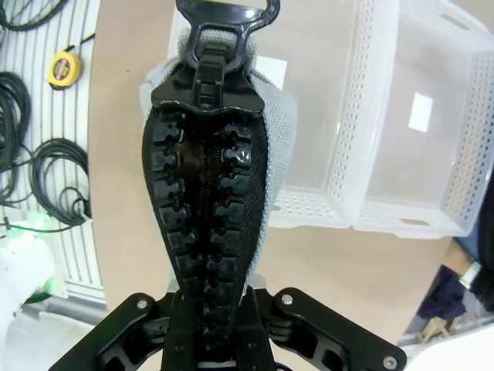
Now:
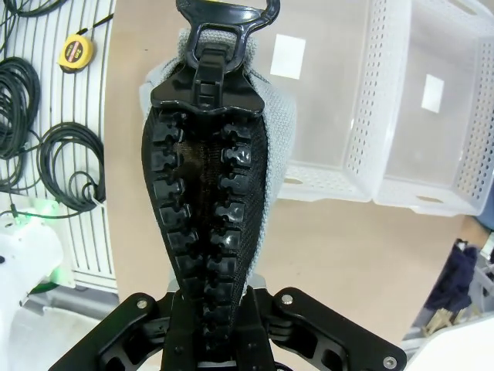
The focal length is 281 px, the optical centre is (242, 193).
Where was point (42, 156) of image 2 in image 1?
[34, 171]
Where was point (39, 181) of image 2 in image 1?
[31, 195]
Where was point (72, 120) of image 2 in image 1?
[62, 136]
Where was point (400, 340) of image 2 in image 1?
hidden
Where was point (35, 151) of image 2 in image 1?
[26, 165]
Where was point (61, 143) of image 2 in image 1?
[51, 158]
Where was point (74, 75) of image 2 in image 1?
[63, 92]
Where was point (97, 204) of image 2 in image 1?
[87, 219]
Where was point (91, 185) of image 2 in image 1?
[81, 200]
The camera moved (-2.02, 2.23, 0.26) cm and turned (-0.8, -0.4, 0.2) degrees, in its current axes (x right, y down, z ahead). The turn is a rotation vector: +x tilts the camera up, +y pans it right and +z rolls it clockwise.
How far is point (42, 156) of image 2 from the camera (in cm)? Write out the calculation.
Match in image 1: (34, 171)
Lens distortion: too large to triangulate
Estimated depth ≈ 42.8 cm
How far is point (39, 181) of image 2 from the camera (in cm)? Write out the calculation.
Match in image 1: (31, 195)
Lens distortion: too large to triangulate
Estimated depth ≈ 45.2 cm
